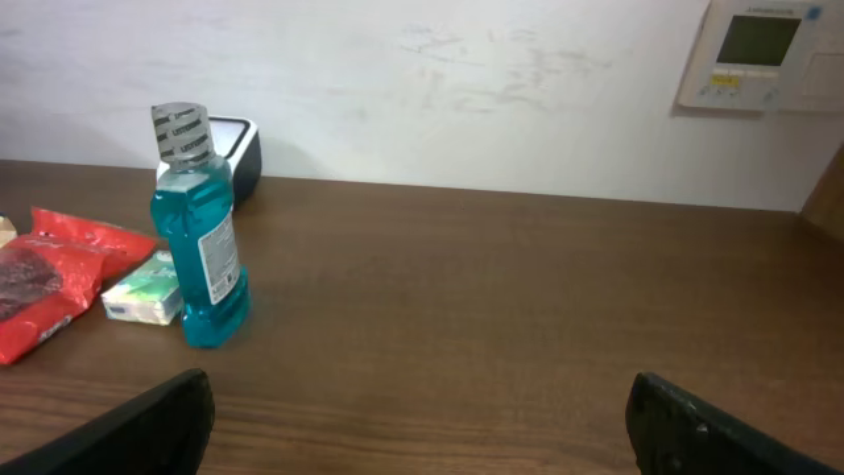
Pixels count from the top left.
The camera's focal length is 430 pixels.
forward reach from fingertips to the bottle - 18 centimetres
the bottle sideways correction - left: 15 centimetres
